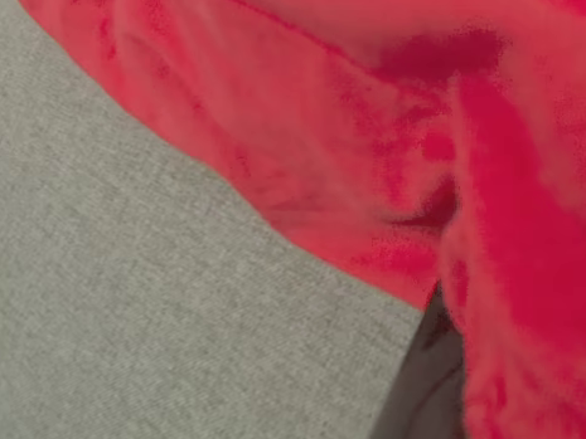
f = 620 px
1. How far away from the viewer does the point at x=140, y=232 sit? Reply in plain English.
Its depth is about 17.7 centimeters.
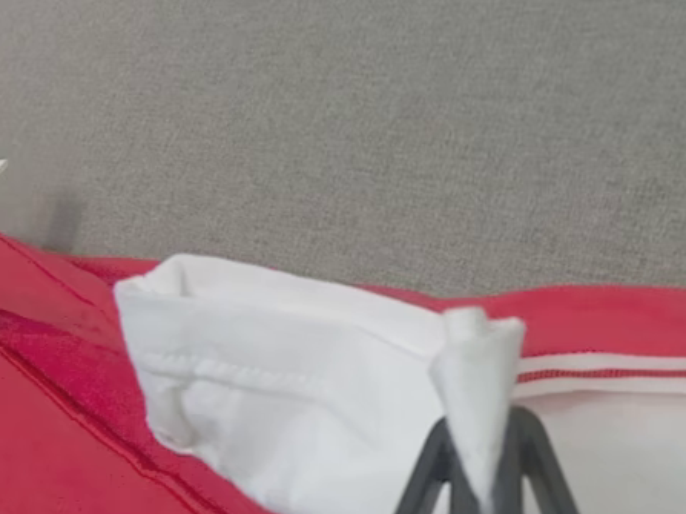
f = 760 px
2. How far away from the viewer does the point at x=243, y=63 sit? Reply in plain English.
Its depth is about 34.2 centimeters.
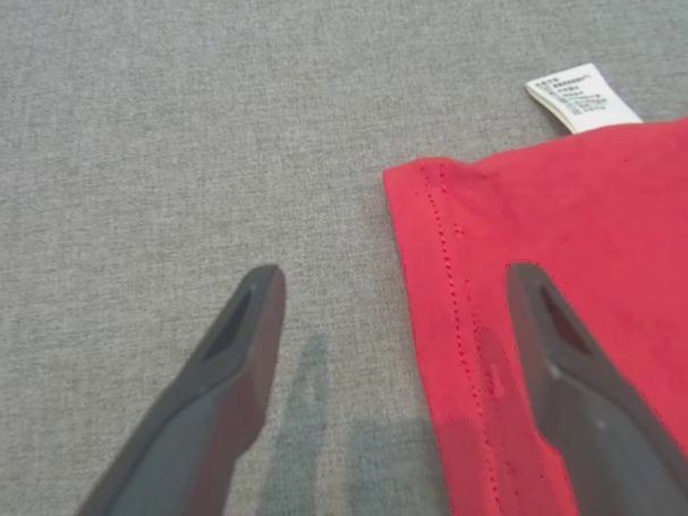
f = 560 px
3. How far away from the viewer does the point at x=637, y=145 sit? Reply in plain English.
Its depth is about 16.3 centimeters.
